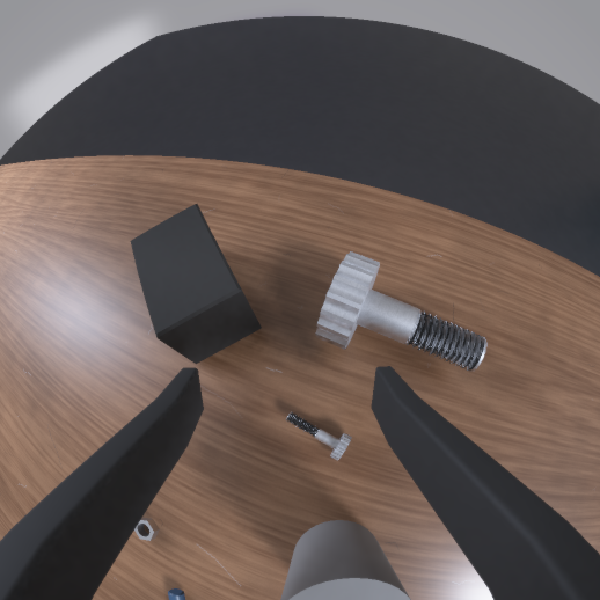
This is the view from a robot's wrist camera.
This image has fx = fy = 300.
The bolt at (322, 436) is it farther from camera than the cylinder at (343, 585)?
(a) Yes
(b) No

a

Is the block at (191, 287) further back in the scene than the surface at (397, 124)?
(a) No
(b) Yes

a

Depth reading at the nut at (144, 532)?
(a) 0.225 meters
(b) 0.063 meters
(c) 0.425 meters
(d) 0.119 meters

d

Estimate the distance between the camera and the surface at (429, 320).
(a) 0.197 meters
(b) 0.135 meters

b

Depth check: is the surface at (53, 475) in front of the surface at (343, 93) from the camera's point of view?
(a) Yes
(b) No

a

farther from camera: the surface at (305, 275) or the surface at (111, 207)?
(a) the surface at (305, 275)
(b) the surface at (111, 207)

b

